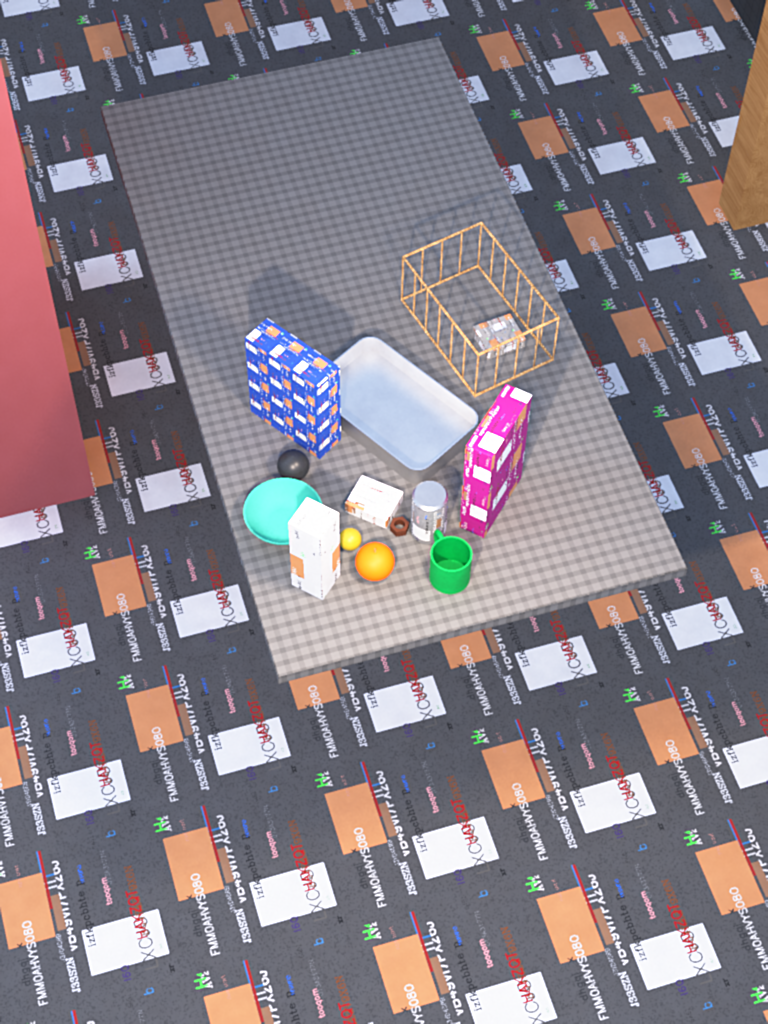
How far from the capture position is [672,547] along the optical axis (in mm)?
3440

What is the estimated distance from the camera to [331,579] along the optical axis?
132.37 inches

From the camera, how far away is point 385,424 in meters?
3.587

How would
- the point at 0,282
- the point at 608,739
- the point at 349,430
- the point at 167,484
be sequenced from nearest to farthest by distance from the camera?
1. the point at 349,430
2. the point at 0,282
3. the point at 608,739
4. the point at 167,484

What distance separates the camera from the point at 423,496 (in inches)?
131.91

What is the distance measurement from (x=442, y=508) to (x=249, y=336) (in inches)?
19.12

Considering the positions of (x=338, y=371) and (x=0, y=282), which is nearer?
(x=338, y=371)

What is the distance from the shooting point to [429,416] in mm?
3599

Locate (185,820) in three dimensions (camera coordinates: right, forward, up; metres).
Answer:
(-0.442, 4.074, -0.687)

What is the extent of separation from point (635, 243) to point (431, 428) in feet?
5.470

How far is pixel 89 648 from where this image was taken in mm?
4312

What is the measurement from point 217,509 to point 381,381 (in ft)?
3.309

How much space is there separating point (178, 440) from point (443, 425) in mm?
1237

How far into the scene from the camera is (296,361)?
3.383 meters

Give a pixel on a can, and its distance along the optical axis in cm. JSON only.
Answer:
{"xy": [428, 511], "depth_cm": 334.1}

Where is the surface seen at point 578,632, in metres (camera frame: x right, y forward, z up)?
(0.463, 4.350, -0.287)

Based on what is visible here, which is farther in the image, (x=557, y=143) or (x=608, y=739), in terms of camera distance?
(x=557, y=143)

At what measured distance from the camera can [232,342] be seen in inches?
145.66
